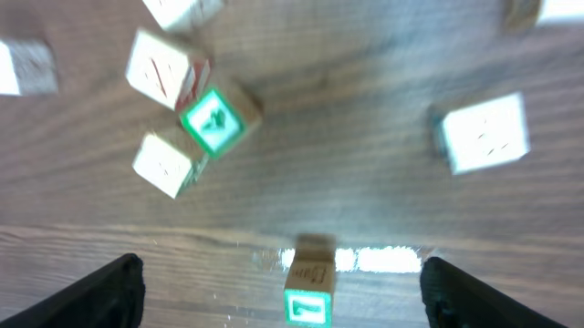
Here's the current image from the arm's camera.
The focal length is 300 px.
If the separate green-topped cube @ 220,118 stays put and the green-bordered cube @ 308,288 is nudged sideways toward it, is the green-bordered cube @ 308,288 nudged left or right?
left
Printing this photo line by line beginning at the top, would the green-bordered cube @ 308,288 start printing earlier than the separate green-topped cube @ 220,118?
no
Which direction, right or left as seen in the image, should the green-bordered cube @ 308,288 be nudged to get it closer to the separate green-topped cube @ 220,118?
left
